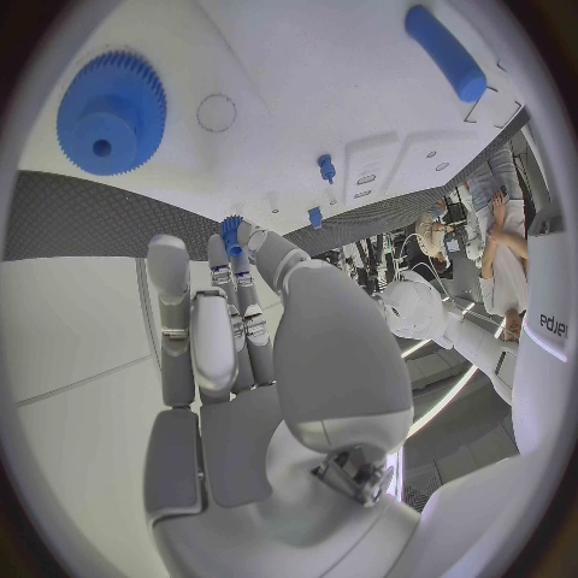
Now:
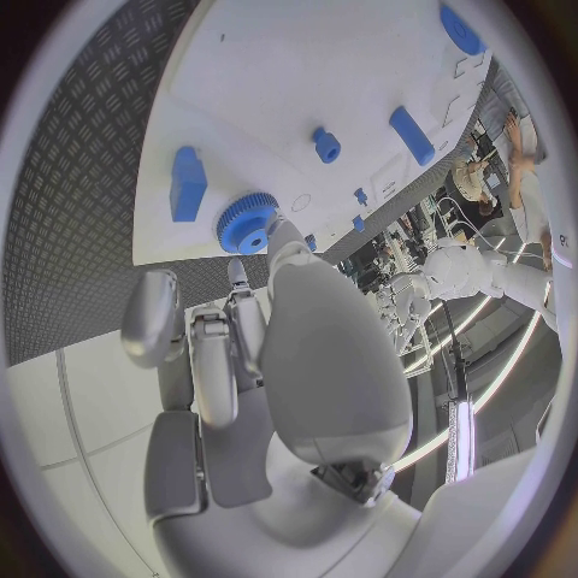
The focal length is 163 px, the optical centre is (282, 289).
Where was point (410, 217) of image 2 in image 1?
[369, 245]
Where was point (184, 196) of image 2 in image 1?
moved
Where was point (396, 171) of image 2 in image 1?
[382, 160]
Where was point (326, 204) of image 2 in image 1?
[272, 150]
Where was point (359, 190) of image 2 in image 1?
[326, 158]
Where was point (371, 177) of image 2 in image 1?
[348, 145]
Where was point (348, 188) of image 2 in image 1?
[311, 140]
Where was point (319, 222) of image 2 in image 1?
[259, 182]
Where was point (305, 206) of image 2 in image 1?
[231, 130]
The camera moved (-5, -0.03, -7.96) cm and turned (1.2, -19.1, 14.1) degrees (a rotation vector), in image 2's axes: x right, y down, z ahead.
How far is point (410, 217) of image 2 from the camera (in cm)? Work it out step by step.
Same point in image 1: (369, 245)
Lens distortion: too large to triangulate
Estimated depth ~ 65.1 cm
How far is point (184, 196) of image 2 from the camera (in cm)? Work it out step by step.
Same point in image 1: it moved, so can't triangulate
Estimated depth ~ 6.0 cm
